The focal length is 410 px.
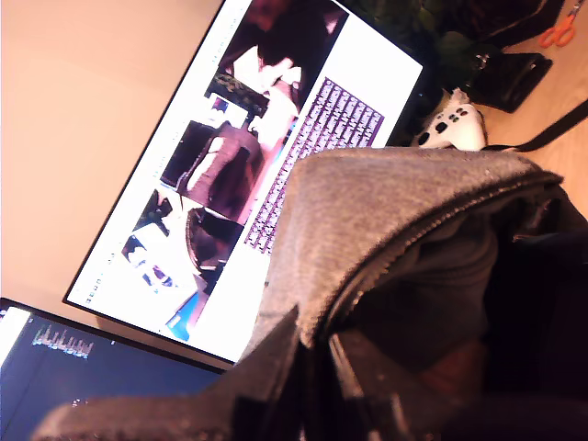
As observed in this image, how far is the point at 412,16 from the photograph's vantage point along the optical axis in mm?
654

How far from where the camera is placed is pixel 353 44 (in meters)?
0.609

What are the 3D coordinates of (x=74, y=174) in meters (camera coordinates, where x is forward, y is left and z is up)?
(0.575, 0.310, 0.071)

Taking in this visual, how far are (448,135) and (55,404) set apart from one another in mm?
640

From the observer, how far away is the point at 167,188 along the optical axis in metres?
0.539

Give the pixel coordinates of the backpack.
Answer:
(387,202)

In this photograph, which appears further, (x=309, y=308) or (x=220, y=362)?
(x=220, y=362)

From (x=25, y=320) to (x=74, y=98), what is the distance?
296 mm

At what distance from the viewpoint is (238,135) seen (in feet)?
1.855

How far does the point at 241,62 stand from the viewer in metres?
0.558

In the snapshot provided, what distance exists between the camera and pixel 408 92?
2.124 feet

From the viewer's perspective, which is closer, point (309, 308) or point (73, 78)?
point (309, 308)

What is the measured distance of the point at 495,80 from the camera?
0.657 m

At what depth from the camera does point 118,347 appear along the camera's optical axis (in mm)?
522

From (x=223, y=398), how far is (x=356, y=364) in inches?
1.55

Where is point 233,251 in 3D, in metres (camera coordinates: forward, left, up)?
(0.573, 0.092, -0.036)

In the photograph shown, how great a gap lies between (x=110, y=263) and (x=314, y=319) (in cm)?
48.4
